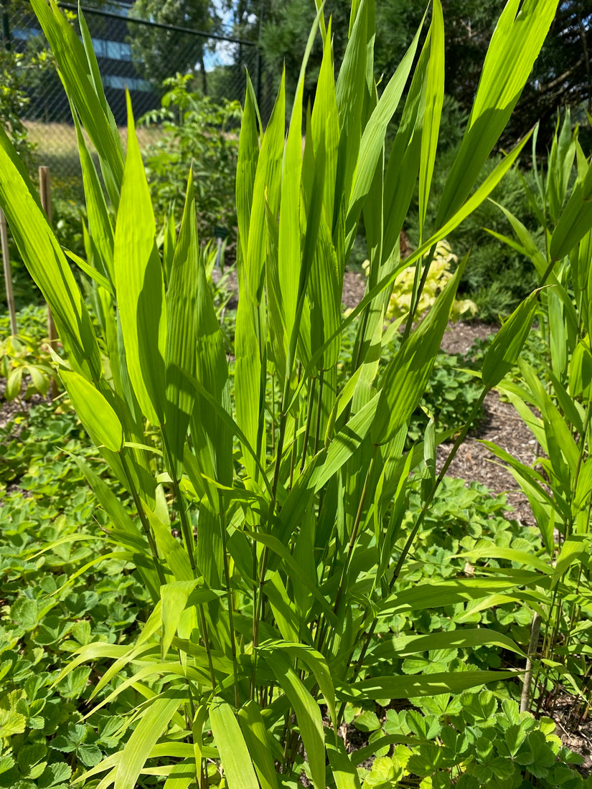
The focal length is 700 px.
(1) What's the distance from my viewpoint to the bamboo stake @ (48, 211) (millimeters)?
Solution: 1458 millimeters.
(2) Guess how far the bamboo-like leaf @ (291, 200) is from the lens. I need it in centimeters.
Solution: 53.0 centimeters.
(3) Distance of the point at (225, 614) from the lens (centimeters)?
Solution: 68.3 centimeters.
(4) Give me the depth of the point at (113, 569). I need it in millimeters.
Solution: 1008 millimeters.
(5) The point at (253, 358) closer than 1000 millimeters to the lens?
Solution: Yes.
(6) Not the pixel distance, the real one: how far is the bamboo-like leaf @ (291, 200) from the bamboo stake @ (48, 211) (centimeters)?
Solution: 108.7 centimeters.
